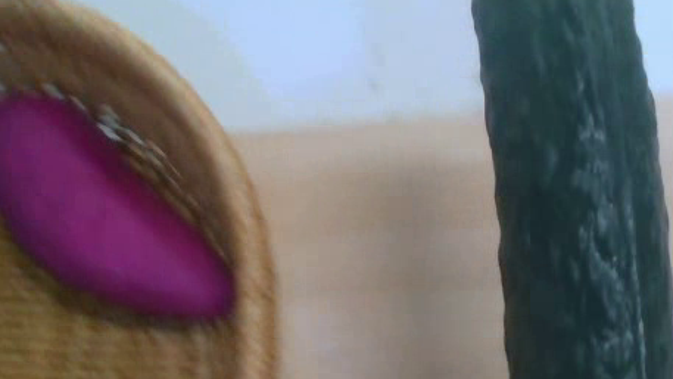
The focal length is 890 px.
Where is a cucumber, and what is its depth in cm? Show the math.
Pixel: (585, 261)
Endpoints: (502, 287), (671, 270)
Size in the image = sqrt((671 - 502)^2 + (287 - 270)^2) = 170 px
Actual size ≈ 3.1 cm
Depth = focal length * actual size / size in the image = 890 * 3.1 / 170 = 16.2 cm
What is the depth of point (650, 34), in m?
0.344
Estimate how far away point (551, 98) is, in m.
0.155
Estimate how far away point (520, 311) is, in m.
0.159
